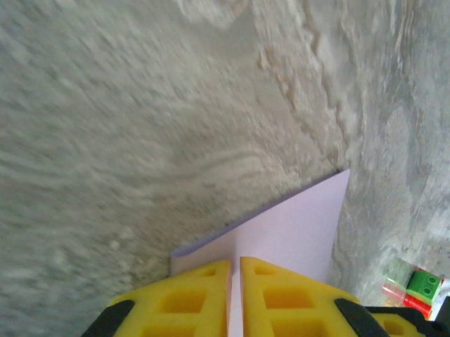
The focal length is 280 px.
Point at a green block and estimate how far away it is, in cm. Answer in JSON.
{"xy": [424, 286], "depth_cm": 37.0}
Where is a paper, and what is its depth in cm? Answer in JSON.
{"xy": [291, 234], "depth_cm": 11.7}
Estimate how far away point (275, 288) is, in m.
0.070
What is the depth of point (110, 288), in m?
0.065
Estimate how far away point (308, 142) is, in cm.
10.4
